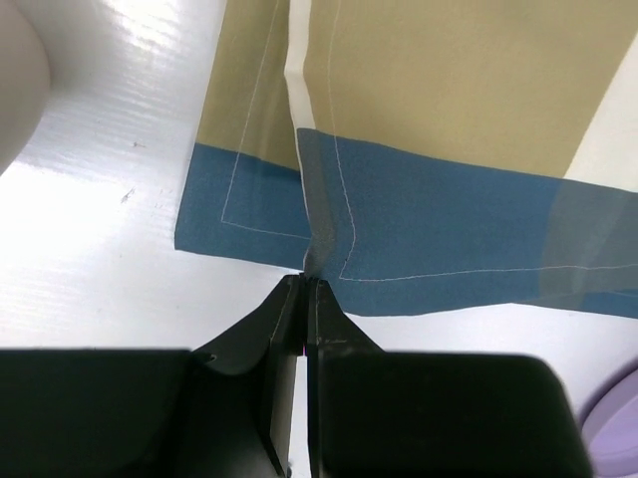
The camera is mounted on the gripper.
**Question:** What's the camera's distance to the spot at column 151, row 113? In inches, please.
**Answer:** I'd estimate 6.5 inches.

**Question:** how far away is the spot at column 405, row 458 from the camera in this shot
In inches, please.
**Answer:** Roughly 1.2 inches from the viewpoint.

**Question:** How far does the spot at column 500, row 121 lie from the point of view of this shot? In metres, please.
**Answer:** Estimated at 0.206 metres.

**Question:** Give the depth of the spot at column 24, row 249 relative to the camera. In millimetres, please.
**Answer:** 182 millimetres or so.

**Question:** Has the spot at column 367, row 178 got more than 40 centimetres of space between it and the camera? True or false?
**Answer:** False.

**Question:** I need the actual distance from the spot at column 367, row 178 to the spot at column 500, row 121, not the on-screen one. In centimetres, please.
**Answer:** approx 7.7 centimetres

